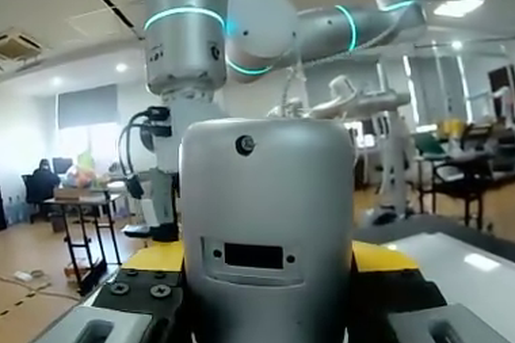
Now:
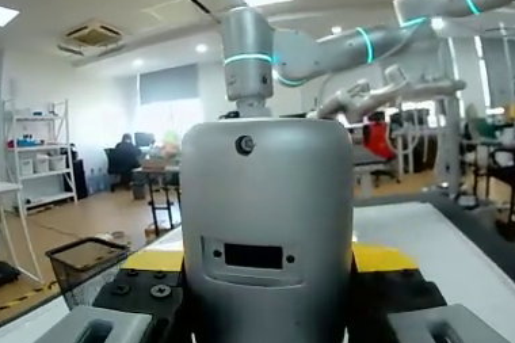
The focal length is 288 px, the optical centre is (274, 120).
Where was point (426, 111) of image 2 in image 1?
[355, 132]
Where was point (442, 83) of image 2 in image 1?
[386, 97]
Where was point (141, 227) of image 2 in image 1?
[61, 265]
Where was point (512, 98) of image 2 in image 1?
[446, 114]
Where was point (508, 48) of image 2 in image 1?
[440, 65]
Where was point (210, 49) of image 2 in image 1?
[131, 68]
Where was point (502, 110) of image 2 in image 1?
[434, 127]
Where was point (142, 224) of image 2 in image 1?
[62, 262]
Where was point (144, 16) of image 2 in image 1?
[65, 28]
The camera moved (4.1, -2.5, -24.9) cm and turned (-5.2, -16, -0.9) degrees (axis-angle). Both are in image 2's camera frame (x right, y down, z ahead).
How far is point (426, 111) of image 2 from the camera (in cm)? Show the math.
In image 1: (355, 132)
Lens distortion: too large to triangulate
Depth ~ 438.9 cm
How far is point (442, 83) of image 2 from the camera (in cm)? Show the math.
In image 1: (386, 97)
Lens distortion: too large to triangulate
Depth ~ 181.6 cm
